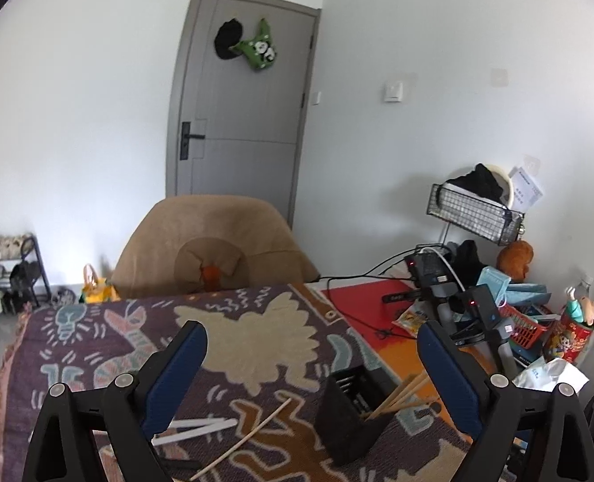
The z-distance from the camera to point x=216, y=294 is 0.58 m.
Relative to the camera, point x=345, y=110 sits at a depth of 1.30 m.
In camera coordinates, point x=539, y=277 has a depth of 0.51 m.
